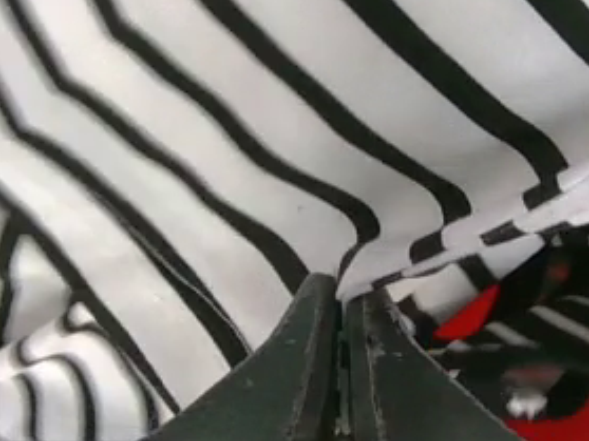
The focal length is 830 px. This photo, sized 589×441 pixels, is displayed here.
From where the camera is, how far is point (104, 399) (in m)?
0.210

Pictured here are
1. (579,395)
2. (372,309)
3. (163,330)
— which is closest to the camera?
(372,309)

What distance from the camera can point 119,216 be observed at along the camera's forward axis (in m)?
0.185

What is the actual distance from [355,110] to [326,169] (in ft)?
0.047

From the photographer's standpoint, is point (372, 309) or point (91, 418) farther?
point (91, 418)

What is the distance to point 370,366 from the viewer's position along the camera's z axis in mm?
99

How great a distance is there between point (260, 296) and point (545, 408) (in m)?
0.062

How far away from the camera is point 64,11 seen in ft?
0.548

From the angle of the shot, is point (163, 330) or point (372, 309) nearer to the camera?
point (372, 309)

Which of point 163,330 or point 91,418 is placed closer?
point 163,330

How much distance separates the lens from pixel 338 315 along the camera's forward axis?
0.121 metres

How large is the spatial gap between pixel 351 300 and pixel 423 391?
0.125ft

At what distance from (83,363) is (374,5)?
0.117m

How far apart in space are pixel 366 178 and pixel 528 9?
4.5cm

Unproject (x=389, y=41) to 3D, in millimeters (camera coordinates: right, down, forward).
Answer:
(17, -32, 144)

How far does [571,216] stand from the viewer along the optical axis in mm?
139

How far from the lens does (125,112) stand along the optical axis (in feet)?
0.566

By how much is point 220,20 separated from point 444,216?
0.184 ft

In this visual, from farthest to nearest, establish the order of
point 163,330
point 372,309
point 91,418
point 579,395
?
1. point 91,418
2. point 163,330
3. point 579,395
4. point 372,309

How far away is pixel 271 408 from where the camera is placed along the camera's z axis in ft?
0.287

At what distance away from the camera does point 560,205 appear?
5.38 inches

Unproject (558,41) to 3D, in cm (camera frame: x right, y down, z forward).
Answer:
(4.4, -3.0, 13.2)

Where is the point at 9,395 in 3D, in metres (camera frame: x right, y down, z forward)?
(-0.073, 0.045, 0.223)
